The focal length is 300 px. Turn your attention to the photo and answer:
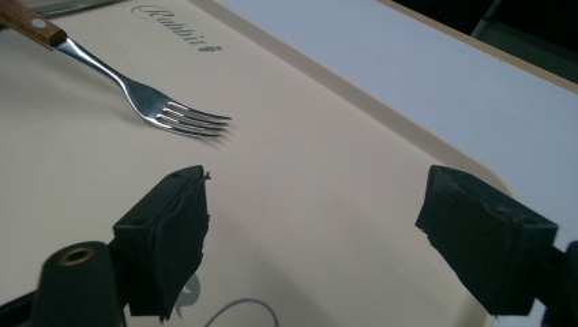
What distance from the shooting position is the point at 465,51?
35.5cm

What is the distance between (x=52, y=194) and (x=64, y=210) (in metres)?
0.012

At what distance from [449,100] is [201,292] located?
0.261m

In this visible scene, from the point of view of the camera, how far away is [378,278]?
0.143 meters

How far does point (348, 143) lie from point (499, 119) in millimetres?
164

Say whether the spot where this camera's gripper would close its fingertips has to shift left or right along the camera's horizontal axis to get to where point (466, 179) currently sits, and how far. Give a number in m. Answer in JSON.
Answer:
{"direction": "right", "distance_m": 0.041}

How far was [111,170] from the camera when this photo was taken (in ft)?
0.510

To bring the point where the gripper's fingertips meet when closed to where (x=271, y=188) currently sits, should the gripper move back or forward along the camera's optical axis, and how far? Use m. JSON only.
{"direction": "forward", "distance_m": 0.054}

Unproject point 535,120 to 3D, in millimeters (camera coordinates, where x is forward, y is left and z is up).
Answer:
(275, -231, 40)

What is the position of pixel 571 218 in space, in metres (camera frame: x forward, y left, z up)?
(0.198, -0.190, -0.037)

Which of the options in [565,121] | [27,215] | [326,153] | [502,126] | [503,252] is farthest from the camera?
[565,121]

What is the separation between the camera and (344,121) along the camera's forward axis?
21.7cm

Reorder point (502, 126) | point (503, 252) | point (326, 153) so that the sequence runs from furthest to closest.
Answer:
point (502, 126) → point (326, 153) → point (503, 252)

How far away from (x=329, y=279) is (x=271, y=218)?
0.041 m

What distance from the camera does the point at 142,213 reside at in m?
0.065

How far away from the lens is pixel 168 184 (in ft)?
0.259

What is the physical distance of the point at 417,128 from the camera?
0.210 metres

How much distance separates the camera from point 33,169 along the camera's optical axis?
0.148 meters

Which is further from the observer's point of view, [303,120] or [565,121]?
[565,121]

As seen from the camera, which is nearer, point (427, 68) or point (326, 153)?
point (326, 153)

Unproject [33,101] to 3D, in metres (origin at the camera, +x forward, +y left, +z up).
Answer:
(0.178, 0.154, 0.037)

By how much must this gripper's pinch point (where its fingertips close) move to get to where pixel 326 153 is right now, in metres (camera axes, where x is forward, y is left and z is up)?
(0.081, -0.016, 0.013)

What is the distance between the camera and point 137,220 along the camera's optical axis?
2.45 inches

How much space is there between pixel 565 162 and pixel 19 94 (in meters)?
0.395

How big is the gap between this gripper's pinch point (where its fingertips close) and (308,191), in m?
0.059

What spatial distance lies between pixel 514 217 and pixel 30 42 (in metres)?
0.295

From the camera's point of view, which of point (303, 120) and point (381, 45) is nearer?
point (303, 120)
